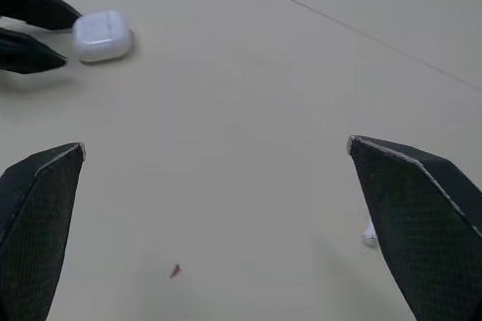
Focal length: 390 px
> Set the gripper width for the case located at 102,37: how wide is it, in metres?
0.041 m
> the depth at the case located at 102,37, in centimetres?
27.9 cm
